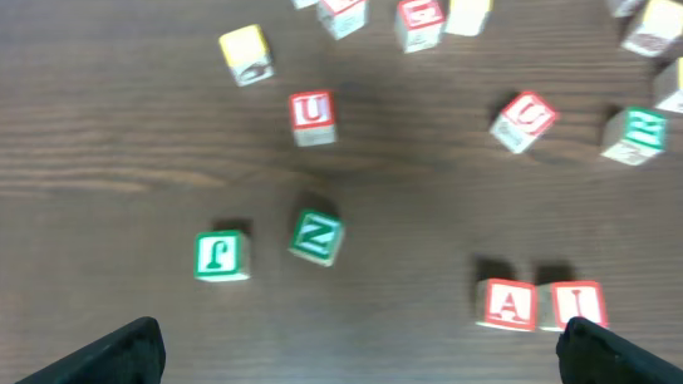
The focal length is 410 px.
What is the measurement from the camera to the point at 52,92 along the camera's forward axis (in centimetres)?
35.5

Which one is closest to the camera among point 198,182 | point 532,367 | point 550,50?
point 532,367

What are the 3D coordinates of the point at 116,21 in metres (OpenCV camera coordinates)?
(-0.203, -0.153, 0.375)

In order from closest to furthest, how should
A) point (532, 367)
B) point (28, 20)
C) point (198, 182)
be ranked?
point (532, 367)
point (198, 182)
point (28, 20)

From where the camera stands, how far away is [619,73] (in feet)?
1.109

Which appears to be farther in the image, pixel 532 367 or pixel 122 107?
pixel 122 107

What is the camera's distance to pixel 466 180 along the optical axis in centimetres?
31.5

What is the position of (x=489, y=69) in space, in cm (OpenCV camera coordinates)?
(12.6, -10.5, 34.4)

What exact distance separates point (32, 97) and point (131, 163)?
4.45 inches

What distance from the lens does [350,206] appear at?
0.313 metres

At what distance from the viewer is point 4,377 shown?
28.7 centimetres

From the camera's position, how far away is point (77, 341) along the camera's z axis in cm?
29.1

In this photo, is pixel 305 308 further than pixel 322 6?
No

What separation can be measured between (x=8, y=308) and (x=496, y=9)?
0.459 metres

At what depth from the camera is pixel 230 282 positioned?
300 mm

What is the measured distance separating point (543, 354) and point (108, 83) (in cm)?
40.4

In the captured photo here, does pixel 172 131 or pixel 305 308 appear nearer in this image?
pixel 305 308

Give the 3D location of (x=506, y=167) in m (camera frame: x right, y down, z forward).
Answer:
(0.130, -0.019, 0.317)

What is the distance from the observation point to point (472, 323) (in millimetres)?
283

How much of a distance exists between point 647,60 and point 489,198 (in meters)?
0.194

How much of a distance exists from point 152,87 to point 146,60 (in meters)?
0.028

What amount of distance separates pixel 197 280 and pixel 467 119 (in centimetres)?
24.4

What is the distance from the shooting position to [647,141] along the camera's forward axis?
0.288 m
